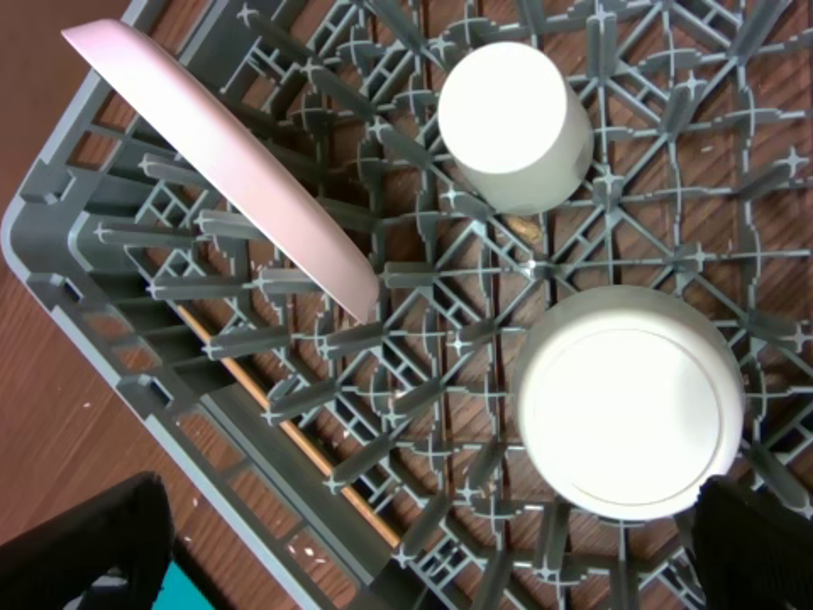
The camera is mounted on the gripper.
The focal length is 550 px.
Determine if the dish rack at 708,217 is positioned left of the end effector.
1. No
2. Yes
1.
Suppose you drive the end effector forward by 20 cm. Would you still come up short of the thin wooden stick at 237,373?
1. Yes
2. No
1.
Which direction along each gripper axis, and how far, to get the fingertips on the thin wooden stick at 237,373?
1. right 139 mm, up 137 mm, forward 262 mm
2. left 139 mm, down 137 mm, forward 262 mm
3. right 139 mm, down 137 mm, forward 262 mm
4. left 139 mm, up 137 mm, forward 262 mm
2.
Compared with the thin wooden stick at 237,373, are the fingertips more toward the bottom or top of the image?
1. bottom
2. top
1.
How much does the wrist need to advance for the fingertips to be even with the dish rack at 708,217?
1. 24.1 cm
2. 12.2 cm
1.
